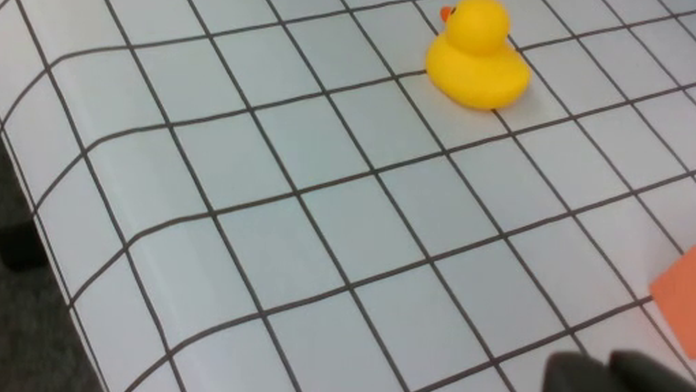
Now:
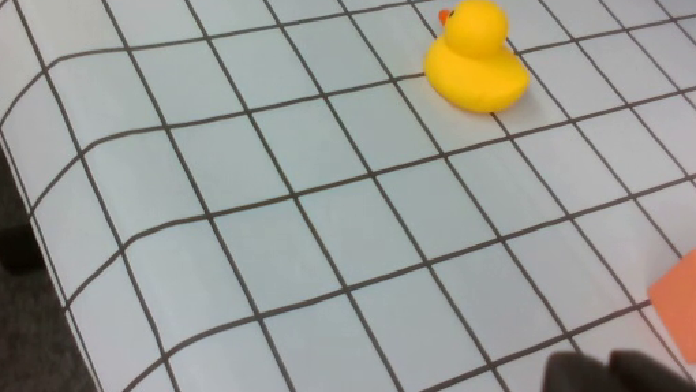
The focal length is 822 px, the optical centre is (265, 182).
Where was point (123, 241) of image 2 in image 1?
[127, 238]
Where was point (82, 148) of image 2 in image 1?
[86, 146]
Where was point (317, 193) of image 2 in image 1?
[320, 190]
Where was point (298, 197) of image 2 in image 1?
[301, 194]
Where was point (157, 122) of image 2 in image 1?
[160, 120]
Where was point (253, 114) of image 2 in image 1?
[255, 111]
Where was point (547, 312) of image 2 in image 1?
[550, 308]
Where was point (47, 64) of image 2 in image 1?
[49, 63]
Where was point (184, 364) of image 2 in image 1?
[188, 361]
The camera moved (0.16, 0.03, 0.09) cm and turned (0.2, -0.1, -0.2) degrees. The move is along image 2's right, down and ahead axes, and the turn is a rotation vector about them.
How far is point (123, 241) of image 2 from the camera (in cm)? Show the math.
Same point in image 1: (127, 238)
Lens distortion: small
With the camera's turn undone = (127, 238) rotated by (-0.2, 0.1, 0.2) degrees = (128, 240)
Disparity in x = 128 - 123 = 5 px, too small to triangulate
Depth by eye ≈ 32.5 cm
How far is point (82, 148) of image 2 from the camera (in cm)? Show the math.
Same point in image 1: (86, 146)
Lens distortion: small
With the camera's turn undone = (86, 146) rotated by (-0.2, 0.1, 0.2) degrees = (88, 148)
Disparity in x = 88 - 82 = 6 px, too small to triangulate
Depth by eye ≈ 34.6 cm
